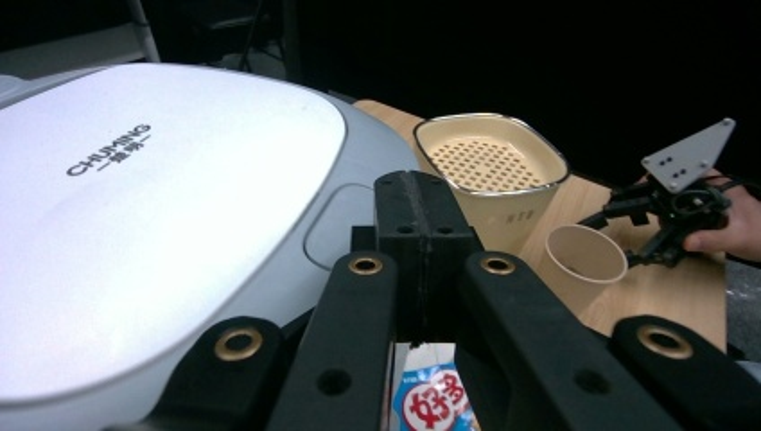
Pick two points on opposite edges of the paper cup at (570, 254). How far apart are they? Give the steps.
Actual size ≈ 7.2 cm
Opposite edges: (550, 233), (603, 287)
Size in the image = sqrt((603 - 550)^2 + (287 - 233)^2) = 76 px
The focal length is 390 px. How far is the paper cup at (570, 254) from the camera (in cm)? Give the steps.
Depth = focal length * actual size / size in the image = 390 * 7.2 / 76 = 36.9 cm
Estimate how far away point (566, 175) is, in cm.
37.0
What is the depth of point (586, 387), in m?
0.053
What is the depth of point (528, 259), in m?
0.462
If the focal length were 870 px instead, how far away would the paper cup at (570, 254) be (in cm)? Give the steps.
Depth = focal length * actual size / size in the image = 870 * 7.2 / 76 = 82.4 cm
